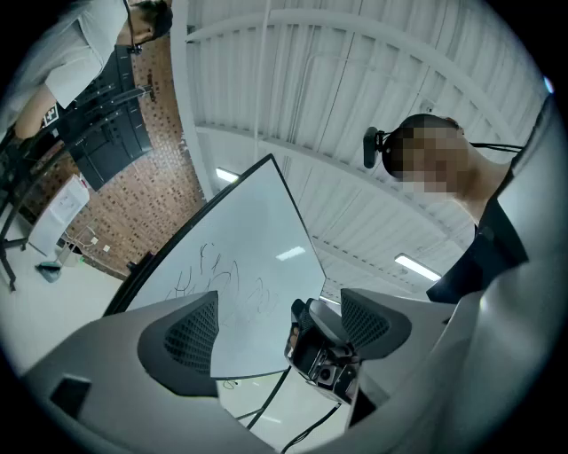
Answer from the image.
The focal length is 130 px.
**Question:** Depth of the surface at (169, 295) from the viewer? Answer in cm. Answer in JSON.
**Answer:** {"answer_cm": 25.9}

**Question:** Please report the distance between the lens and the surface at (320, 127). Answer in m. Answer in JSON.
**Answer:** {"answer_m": 1.355}

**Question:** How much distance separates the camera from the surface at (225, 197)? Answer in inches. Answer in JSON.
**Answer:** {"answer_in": 15.8}

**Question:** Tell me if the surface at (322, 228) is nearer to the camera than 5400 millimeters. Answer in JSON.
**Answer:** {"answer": true}

